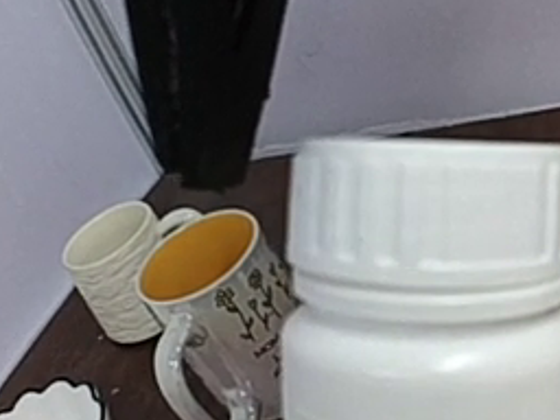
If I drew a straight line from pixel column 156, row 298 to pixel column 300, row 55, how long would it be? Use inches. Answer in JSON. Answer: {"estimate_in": 16.2}
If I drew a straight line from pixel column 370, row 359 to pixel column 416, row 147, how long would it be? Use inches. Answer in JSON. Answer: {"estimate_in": 0.7}
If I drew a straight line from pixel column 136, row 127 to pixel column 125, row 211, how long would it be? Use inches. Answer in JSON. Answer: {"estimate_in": 11.5}
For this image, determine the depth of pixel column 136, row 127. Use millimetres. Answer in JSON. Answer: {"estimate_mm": 916}
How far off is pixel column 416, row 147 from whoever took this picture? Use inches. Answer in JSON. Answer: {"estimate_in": 2.5}
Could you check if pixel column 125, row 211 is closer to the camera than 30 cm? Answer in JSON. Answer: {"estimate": false}
